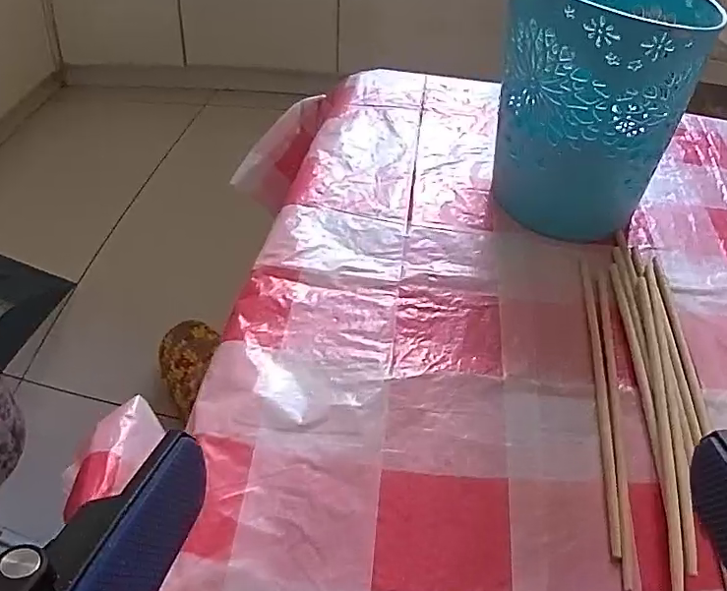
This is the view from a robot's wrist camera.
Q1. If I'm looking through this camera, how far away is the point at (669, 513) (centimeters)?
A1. 22.7 centimeters.

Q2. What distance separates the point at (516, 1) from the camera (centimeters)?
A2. 29.7 centimeters.

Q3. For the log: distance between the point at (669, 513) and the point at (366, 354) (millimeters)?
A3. 162 millimeters.

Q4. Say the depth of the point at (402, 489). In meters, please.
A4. 0.248 meters.

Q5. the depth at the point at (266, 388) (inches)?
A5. 11.1 inches.

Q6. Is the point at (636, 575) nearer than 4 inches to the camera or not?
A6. No.

